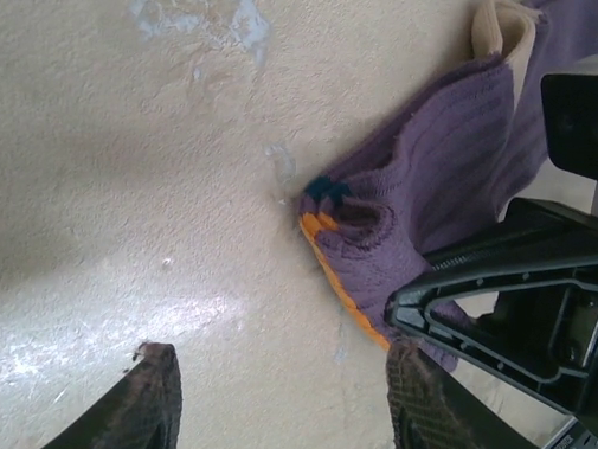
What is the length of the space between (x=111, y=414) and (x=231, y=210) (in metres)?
0.082

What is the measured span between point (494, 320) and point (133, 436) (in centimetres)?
16.4

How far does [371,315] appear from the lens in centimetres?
17.0

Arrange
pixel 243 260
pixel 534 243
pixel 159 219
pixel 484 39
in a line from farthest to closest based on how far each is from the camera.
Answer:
pixel 484 39 → pixel 534 243 → pixel 243 260 → pixel 159 219

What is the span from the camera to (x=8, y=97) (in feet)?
0.318

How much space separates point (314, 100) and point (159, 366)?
10.2 cm

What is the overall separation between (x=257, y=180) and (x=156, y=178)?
1.33 inches

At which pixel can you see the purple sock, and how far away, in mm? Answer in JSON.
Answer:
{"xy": [458, 161], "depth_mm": 203}

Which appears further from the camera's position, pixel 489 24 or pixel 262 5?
pixel 489 24

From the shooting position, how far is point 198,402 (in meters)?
0.151

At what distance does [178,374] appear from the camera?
0.092 metres

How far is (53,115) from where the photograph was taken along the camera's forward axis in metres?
0.104

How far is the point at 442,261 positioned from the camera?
17.8cm

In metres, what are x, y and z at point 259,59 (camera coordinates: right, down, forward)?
(-0.012, -0.049, 0.136)

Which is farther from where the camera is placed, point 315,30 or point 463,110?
point 463,110

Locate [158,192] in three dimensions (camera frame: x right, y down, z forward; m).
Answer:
(-0.039, -0.009, 0.125)

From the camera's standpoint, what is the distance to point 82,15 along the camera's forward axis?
0.336ft

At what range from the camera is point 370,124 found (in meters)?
0.174
